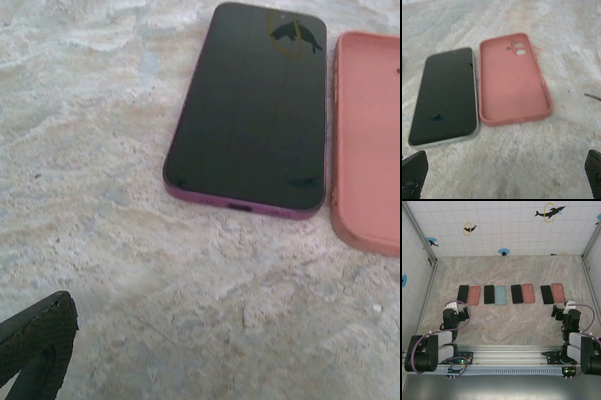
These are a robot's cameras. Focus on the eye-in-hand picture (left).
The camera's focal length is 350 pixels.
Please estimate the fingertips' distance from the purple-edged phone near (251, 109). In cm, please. 10.5 centimetres
